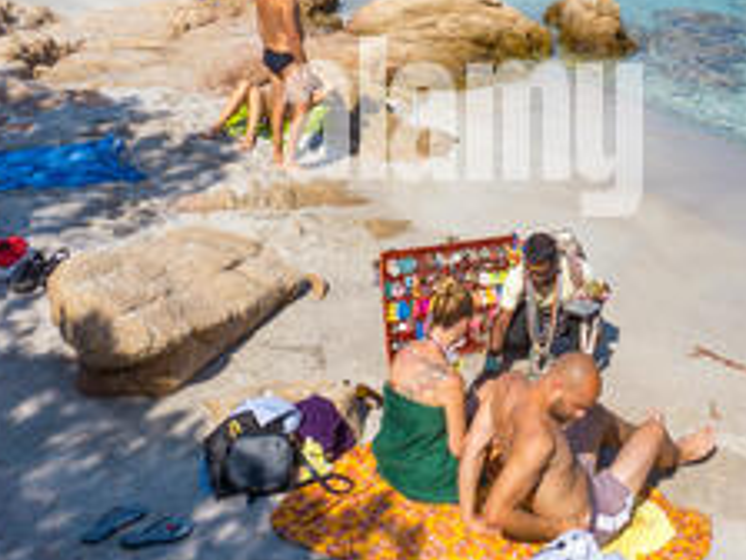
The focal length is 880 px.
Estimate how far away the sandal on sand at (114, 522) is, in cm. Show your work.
Opposite edges: (81, 543), (143, 506)
True span ~ 34.4 cm
Span in pixels = sqrt((143 - 81)**2 + (543 - 506)**2) = 72 px
Depth = focal length * true span / span in pixels = 880 * 34.4 / 72 = 420.4 cm
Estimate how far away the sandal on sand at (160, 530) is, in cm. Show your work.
Opposite edges: (118, 538), (193, 526)
True span ~ 35.3 cm
Span in pixels = sqrt((193 - 118)**2 + (538 - 526)**2) = 76 px
Depth = focal length * true span / span in pixels = 880 * 35.3 / 76 = 408.7 cm
